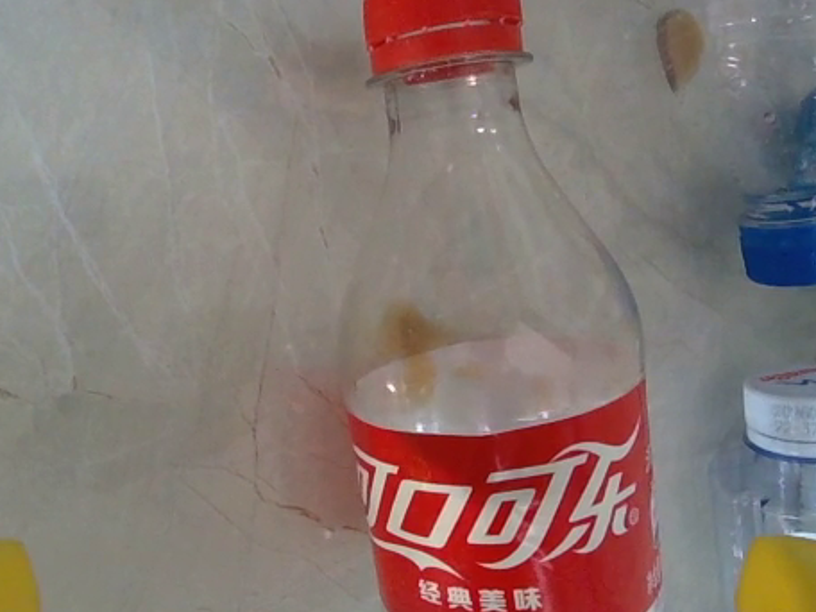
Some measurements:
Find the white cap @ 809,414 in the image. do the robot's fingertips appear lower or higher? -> lower
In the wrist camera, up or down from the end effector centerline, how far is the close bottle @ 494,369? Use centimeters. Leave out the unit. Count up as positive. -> 1
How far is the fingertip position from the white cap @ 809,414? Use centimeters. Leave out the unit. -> 15
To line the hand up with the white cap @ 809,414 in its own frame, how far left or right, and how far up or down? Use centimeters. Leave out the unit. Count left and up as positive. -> (-12, -4)
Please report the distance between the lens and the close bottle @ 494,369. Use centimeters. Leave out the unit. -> 12
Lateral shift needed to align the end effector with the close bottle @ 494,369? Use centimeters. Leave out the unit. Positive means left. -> -2
